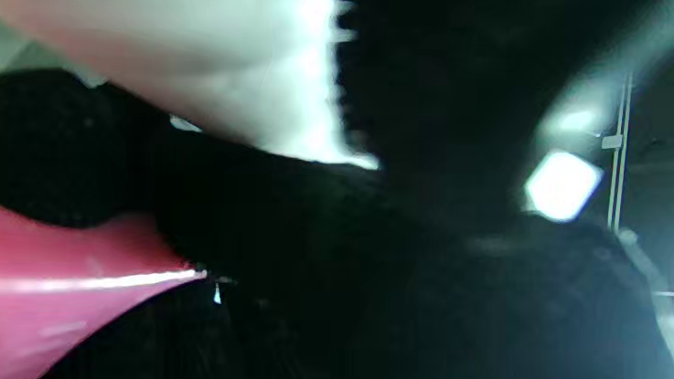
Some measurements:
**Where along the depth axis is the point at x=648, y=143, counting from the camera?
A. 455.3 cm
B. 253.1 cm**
B

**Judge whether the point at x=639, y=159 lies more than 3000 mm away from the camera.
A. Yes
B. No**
B

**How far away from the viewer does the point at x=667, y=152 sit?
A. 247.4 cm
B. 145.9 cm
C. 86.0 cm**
A

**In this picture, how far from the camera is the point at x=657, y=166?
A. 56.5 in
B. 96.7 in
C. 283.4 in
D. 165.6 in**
B

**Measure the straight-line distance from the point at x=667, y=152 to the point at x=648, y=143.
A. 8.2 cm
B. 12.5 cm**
A

